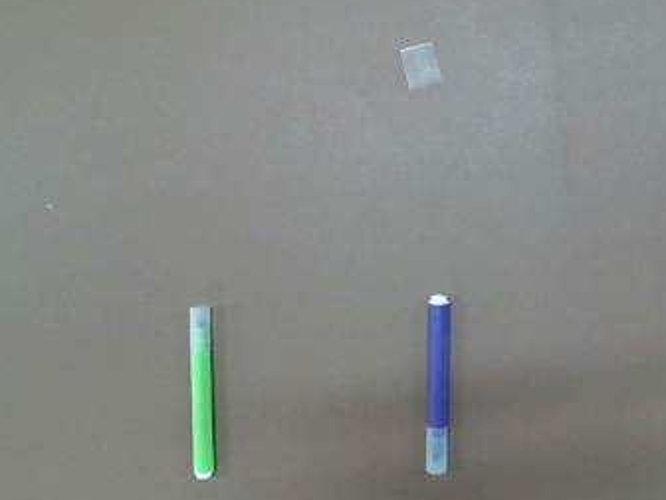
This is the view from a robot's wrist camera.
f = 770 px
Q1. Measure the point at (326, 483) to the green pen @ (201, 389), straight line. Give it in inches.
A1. 4.6

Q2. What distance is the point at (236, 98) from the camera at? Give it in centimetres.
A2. 57.1

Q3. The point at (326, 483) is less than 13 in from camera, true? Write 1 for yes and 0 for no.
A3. 0

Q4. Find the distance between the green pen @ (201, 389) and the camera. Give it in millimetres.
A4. 583

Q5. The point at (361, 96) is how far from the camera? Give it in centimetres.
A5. 55.2

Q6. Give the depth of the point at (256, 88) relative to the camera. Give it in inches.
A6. 22.3

